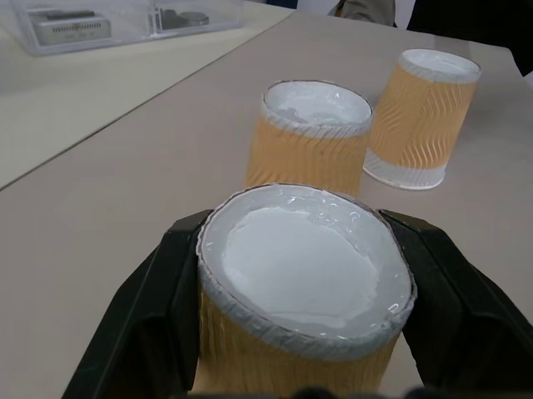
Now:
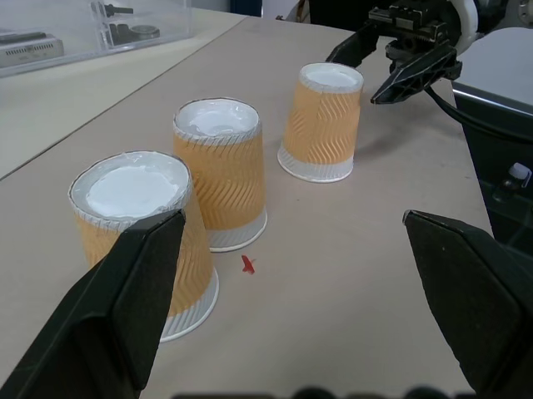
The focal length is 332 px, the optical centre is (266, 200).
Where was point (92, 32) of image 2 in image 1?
[141, 13]
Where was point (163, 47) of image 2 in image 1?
[213, 35]
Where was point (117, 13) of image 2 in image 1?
out of view
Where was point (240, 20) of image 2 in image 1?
[289, 13]
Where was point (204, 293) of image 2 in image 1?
hidden
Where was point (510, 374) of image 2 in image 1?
on the gripper
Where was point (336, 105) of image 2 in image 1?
[445, 99]
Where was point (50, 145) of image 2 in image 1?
[93, 130]
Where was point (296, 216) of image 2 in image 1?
hidden
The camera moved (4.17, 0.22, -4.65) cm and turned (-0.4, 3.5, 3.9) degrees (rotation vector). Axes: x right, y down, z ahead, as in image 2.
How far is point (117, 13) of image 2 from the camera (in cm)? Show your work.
Match in image 1: out of view, so can't triangulate
Depth by eye ≈ 49.9 cm
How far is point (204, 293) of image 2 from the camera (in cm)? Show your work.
Match in image 1: hidden, so can't triangulate
Depth by eye ≈ 19.4 cm
